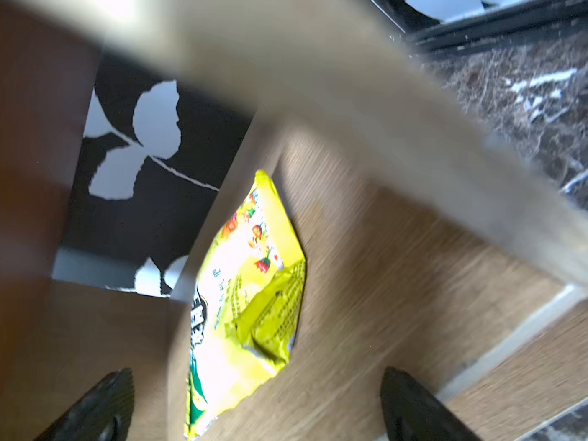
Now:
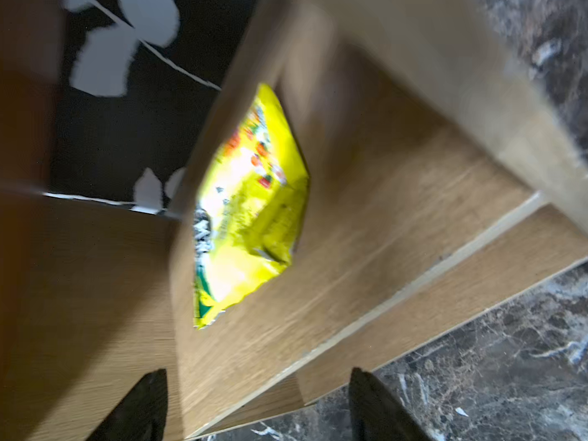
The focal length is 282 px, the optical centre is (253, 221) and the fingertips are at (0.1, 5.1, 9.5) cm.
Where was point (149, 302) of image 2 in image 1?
[143, 399]
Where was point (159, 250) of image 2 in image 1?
[160, 338]
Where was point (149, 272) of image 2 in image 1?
[147, 362]
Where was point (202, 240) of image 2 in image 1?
[196, 329]
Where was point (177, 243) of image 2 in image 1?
[178, 330]
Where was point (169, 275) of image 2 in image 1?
[168, 367]
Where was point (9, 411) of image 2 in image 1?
out of view
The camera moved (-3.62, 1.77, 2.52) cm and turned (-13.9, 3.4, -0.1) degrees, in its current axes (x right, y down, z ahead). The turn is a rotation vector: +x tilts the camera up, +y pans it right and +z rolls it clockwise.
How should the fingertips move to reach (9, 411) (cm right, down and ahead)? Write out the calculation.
In image 1: out of view, so can't triangulate
Depth ≈ 19.4 cm
Right of the camera ≈ -16.9 cm
Down from the camera ≈ 12.2 cm
Offset = (right, down, depth) - fingertips = (-16.9, 12.2, 19.4) - (0.1, 5.1, 9.5) = (-17.0, 7.1, 9.9) cm
Between the fingers? no
